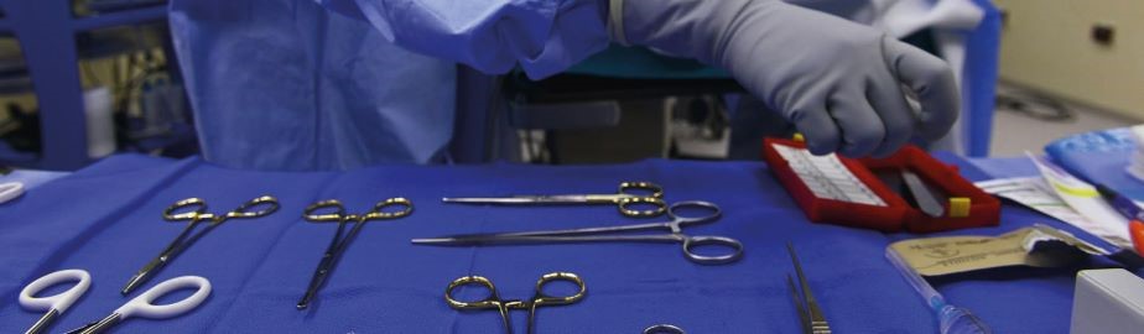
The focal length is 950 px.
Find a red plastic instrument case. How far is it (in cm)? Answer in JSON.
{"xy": [894, 203], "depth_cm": 56.5}
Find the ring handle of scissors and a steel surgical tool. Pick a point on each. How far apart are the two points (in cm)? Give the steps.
Ring handle of scissors: at (165, 288), depth ≈ 49.1 cm
Steel surgical tool: at (618, 235), depth ≈ 55.2 cm
Offset across the image ≈ 23.9 cm
Depth offset = 55.2 − 49.1 = 6.1 cm
Straight-line distance = √(offset across the image² + depth offset²) = √(23.9² + 6.1²) = 24.7 cm
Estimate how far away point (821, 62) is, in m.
0.52
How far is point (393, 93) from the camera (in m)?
0.74
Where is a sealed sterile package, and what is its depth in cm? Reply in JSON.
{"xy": [994, 250], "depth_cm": 52.0}
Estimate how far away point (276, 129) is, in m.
0.76
